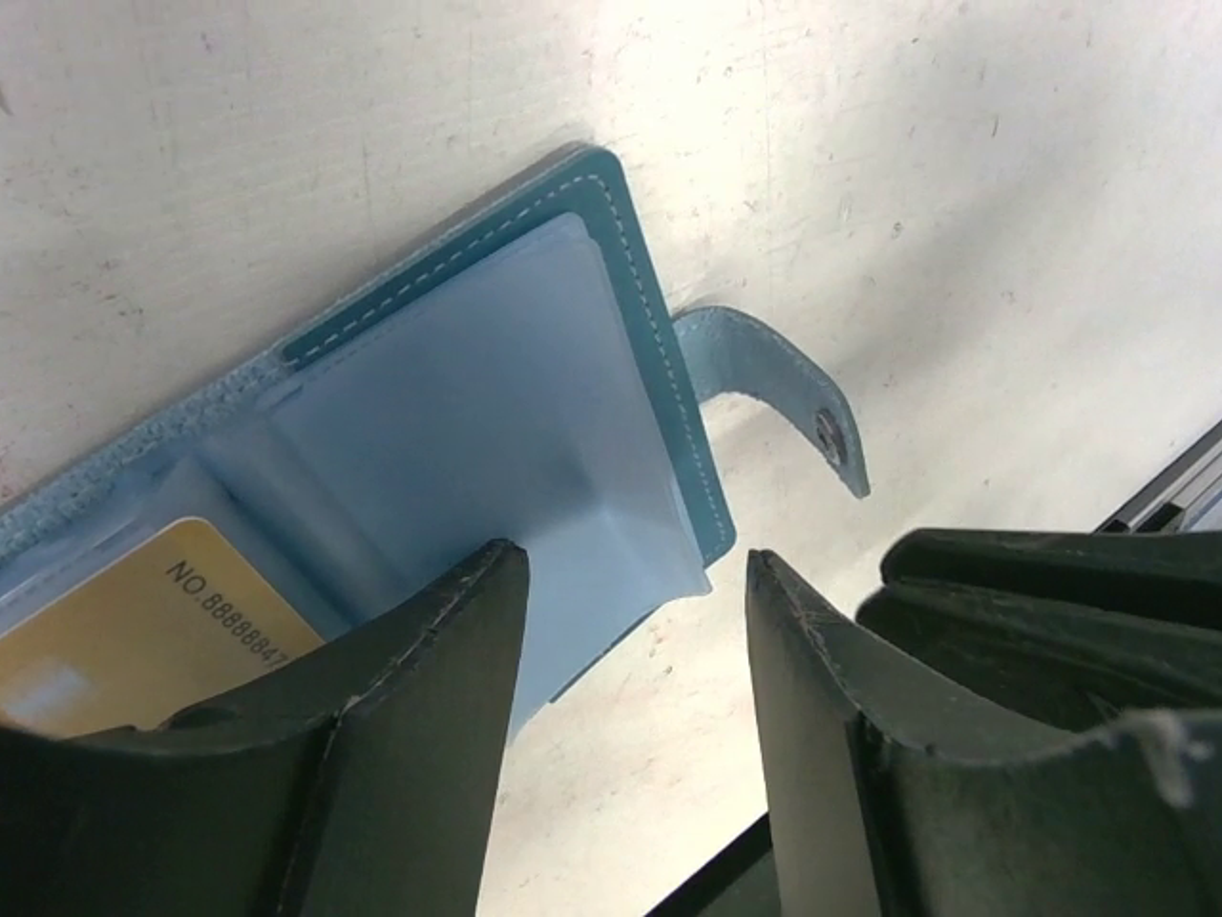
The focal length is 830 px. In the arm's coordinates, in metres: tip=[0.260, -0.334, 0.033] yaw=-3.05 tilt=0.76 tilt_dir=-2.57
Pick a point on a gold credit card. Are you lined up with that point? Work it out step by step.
Gold credit card: at (172, 629)
Going straight down, the gripper lands at: (590, 530)
Offset right in the image ≈ -0.070 m
Offset up in the image ≈ 0.017 m, after correcting for the viewing angle (in raw pixels, the point is below the landing spot)
Image right, in the arm's axes = (cos(yaw), sin(yaw)) = (cos(-3.05), sin(-3.05)) = (-0.996, -0.091)
Image up, in the arm's axes = (-sin(yaw), cos(yaw)) = (0.091, -0.996)
Move = offset right × image right + offset up × image up = -0.070 × (-0.996, -0.091) + 0.017 × (0.091, -0.996) = (0.071, -0.011) m
New position = tip + move = (0.260, -0.334) + (0.071, -0.011) = (0.331, -0.345) m
Length of the move = √(0.071² + (-0.011)²) = 0.072 m
Lined up (within 0.02 m)? 0.072 ≥ 0.02, so no
